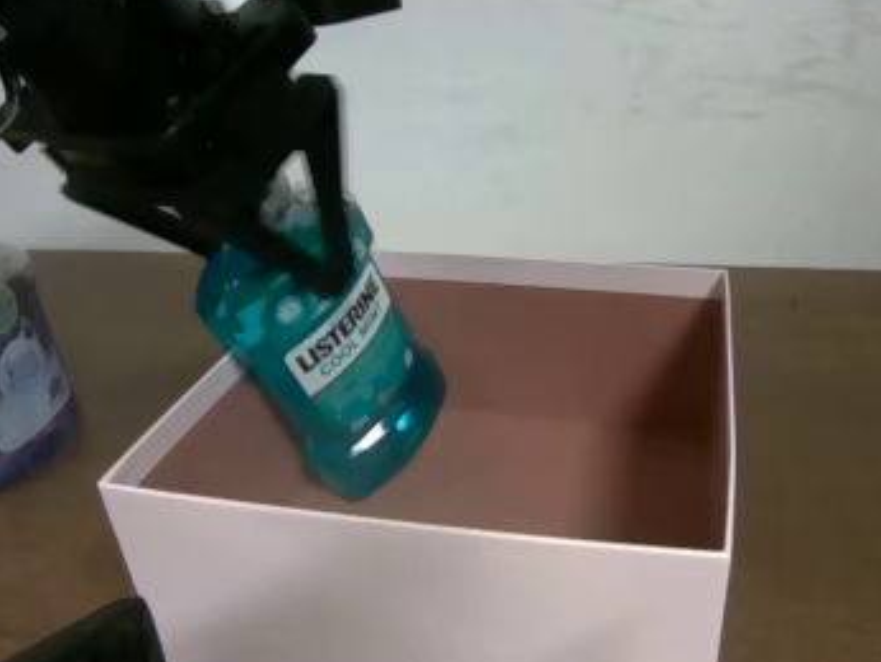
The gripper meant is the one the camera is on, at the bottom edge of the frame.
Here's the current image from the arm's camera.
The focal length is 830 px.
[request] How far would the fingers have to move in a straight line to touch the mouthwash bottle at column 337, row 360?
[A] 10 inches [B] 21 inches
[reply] [A]
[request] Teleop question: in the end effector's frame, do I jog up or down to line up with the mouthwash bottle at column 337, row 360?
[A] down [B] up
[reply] [A]
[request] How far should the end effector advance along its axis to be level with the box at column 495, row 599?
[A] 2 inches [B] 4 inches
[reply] [B]
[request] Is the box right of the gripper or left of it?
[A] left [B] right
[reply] [A]
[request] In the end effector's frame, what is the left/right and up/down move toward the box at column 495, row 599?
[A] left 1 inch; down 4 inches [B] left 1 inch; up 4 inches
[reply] [A]
